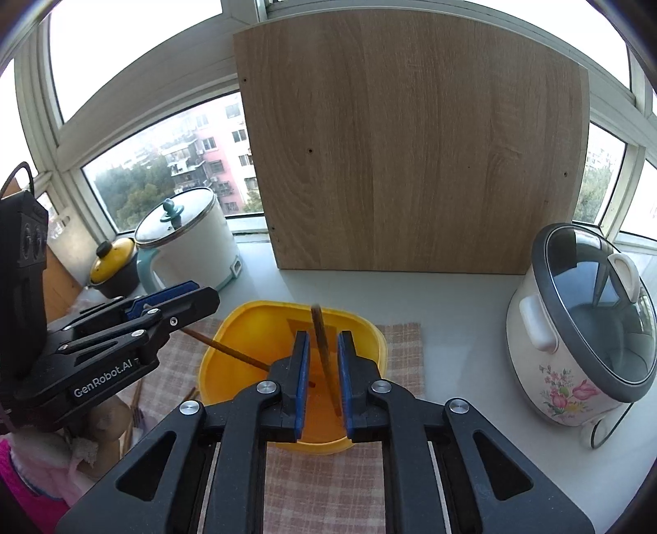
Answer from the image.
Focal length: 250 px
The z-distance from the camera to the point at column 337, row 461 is 23.1 cm.
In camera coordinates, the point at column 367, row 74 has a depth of 24.1 cm.
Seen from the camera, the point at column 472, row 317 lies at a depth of 33.9 cm.
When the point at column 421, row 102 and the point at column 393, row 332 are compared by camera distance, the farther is the point at column 393, row 332.
